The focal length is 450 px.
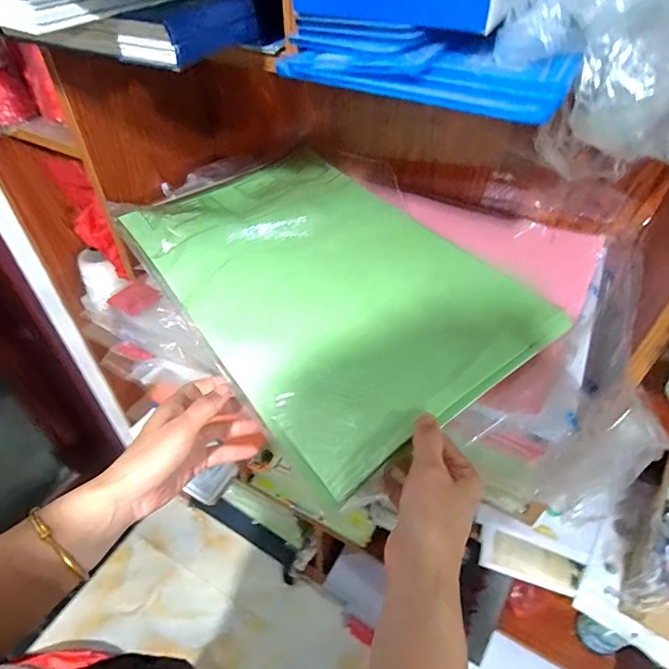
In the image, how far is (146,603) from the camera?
1283 mm

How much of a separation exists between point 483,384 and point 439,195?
35.8 cm

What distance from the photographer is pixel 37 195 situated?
2.653 ft

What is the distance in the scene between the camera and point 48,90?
0.596 meters

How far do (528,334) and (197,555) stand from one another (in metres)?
1.297

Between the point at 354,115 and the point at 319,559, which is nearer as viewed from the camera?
the point at 354,115

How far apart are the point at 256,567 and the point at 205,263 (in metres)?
1.149

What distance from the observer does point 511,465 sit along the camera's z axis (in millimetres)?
420

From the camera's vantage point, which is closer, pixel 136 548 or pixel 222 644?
pixel 222 644

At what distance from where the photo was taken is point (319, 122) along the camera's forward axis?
2.414 ft

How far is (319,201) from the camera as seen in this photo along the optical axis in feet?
1.868

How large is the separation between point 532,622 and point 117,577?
111.1cm

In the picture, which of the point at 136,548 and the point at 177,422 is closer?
the point at 177,422

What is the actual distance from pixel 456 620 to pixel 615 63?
1.178 ft

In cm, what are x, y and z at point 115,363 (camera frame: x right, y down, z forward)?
(-34.1, 4.5, 70.0)

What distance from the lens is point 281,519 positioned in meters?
1.242

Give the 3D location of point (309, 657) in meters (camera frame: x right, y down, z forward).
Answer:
(-0.067, 0.848, 1.183)

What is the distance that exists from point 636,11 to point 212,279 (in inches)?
15.90

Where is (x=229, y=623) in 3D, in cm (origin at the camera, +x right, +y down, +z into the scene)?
(-29.3, 80.6, 125.5)

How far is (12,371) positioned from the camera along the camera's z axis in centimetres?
181.5

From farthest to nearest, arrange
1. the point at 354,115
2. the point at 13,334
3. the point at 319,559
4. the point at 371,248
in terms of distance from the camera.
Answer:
the point at 13,334
the point at 319,559
the point at 354,115
the point at 371,248

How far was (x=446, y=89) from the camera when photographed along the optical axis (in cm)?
28.5

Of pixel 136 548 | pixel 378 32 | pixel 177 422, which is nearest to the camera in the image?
pixel 378 32
